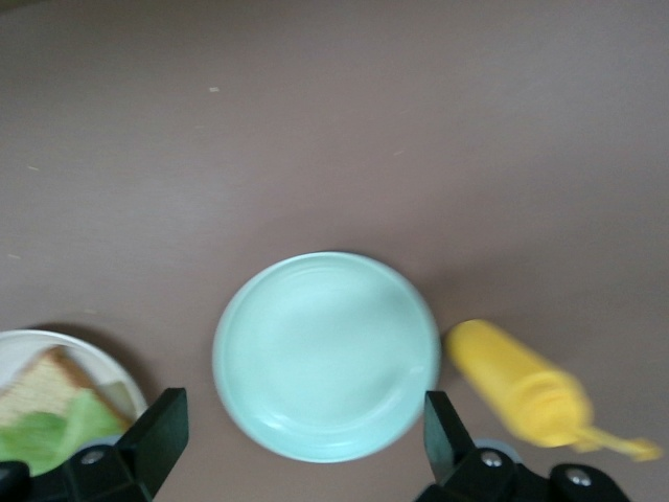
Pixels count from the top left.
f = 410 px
Q: Distance between the yellow bottle seen at x=524, y=392 and the spot at pixel x=398, y=135 please
[A] 23.7 centimetres [B] 12.6 centimetres
A: A
Q: How much further away from here is the spot at pixel x=398, y=135 than the yellow bottle seen at x=524, y=392?
[A] 7.8 centimetres [B] 11.4 centimetres [C] 16.5 centimetres [D] 5.4 centimetres
A: B
Q: If I'm looking through this camera, how far away is the spot at pixel x=257, y=424?
[A] 12.4 centimetres [B] 7.1 centimetres [C] 37.6 centimetres [D] 21.6 centimetres
A: C
Q: How much distance separates the camera from the spot at pixel x=54, y=44?
[A] 134.2 centimetres [B] 35.3 centimetres [C] 68.8 centimetres
A: B
Q: Between the spot at pixel x=52, y=87 and the spot at pixel x=199, y=124, how far is it?
[A] 2.4 centimetres [B] 4.3 centimetres [C] 7.5 centimetres [D] 13.2 centimetres
A: D
